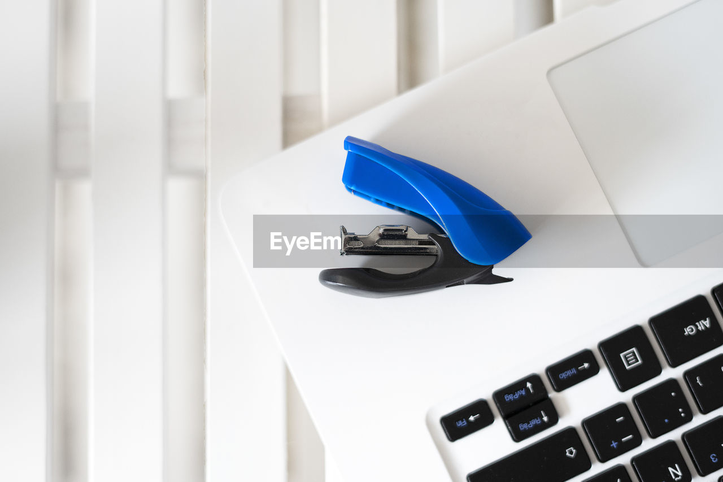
Based on the photo, the length of the arrow key @ column 467, row 420 is estimated at 0.017 m.
The longest visible dimension of the stapler top cover is 0.067 m.
In real life, the black key @ column 539, row 461 is about 0.041 m long.
The estimated depth of the stapler top cover from the camera is 0.186 m.
The 3D distance between the arrow key @ column 467, row 420 and the black key @ column 539, row 461 comes to 0.027 m.
